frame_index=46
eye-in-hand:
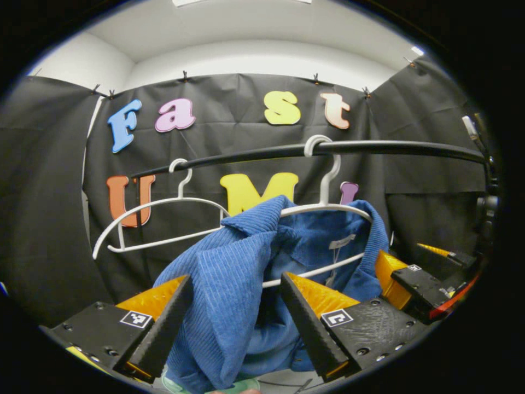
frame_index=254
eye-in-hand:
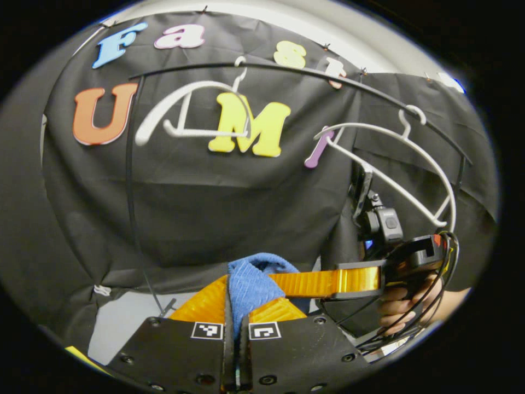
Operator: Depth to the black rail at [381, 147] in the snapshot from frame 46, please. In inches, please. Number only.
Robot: 6.1
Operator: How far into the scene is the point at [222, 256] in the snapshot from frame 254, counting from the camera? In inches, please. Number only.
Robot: 37.5
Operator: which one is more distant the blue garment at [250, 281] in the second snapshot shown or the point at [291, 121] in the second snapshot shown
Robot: point at [291, 121] in the second snapshot shown
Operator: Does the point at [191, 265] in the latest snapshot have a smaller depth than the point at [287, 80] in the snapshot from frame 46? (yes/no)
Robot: no
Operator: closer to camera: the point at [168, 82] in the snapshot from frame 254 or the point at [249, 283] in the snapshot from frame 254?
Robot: point at [249, 283] in the snapshot from frame 254
